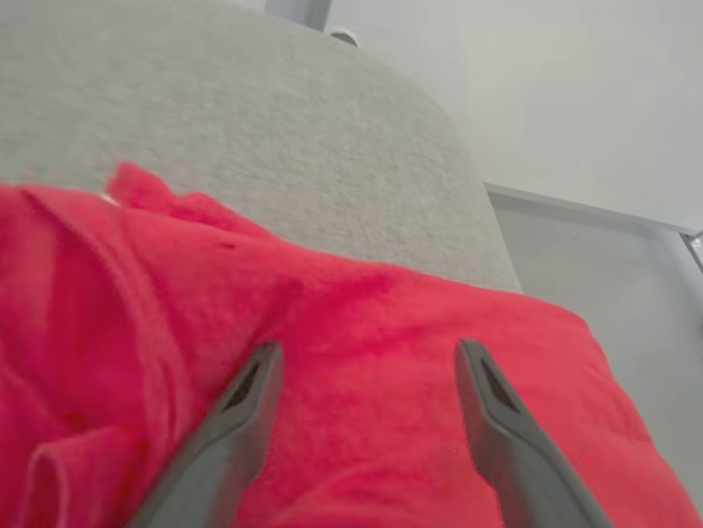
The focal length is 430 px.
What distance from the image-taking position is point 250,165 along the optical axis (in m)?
0.21

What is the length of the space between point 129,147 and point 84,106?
0.100 ft

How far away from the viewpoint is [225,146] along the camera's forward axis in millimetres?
210

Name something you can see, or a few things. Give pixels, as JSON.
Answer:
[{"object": "garment", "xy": [67, 313]}]

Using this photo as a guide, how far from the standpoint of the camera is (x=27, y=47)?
0.652ft

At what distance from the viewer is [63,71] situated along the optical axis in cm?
19.8

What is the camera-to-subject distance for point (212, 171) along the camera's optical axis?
19.5 cm

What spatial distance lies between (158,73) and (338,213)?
4.76 inches

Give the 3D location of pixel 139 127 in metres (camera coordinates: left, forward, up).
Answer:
(0.096, 0.194, 0.062)

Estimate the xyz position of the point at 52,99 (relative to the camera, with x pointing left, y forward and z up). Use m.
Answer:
(0.129, 0.184, 0.071)

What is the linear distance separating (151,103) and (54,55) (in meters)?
0.05

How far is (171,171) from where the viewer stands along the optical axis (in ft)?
0.61

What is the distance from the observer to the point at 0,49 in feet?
0.63

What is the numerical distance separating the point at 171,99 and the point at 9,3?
3.89 inches

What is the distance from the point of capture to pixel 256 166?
20.9 cm
